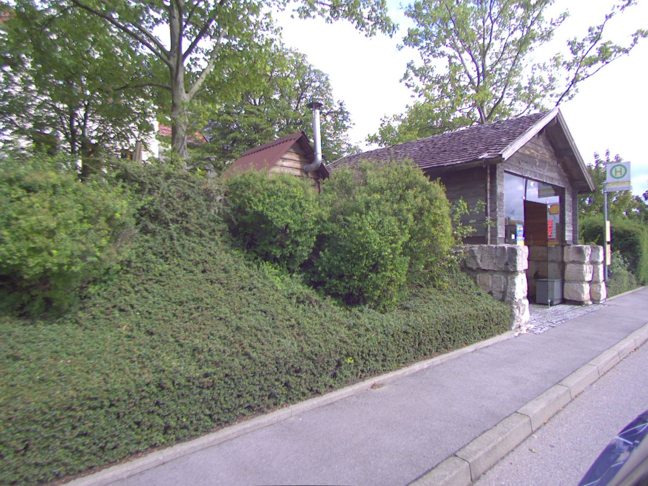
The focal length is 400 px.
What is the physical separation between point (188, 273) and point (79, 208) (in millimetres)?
1034

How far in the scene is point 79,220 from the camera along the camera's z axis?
2716mm

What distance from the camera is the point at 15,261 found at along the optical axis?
225 centimetres

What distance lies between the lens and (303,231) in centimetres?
439

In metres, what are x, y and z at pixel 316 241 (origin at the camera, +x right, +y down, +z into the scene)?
(-0.09, -0.01, 4.65)

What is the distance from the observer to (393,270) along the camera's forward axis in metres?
4.44

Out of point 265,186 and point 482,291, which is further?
point 482,291

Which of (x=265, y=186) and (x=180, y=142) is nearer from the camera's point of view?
(x=265, y=186)

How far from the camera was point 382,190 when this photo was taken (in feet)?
15.0

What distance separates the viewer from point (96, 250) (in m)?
3.01

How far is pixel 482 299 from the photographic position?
574 cm

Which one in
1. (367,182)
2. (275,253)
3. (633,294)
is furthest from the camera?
(633,294)

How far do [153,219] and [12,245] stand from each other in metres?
1.60

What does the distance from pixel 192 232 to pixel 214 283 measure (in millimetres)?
638

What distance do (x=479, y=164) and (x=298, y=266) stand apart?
12.8ft

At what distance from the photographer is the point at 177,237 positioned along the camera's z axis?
371cm

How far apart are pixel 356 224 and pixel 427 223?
4.68 ft

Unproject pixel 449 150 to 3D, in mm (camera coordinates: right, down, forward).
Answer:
(2330, -1652, 7570)

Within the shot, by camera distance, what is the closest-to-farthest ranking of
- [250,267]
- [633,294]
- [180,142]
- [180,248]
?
[180,248], [250,267], [180,142], [633,294]

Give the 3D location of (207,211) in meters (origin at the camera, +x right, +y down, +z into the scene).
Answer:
(-1.21, -0.32, 4.14)

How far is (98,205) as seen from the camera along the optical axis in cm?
285

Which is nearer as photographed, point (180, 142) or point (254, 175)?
point (254, 175)

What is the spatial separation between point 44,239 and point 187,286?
1190 mm
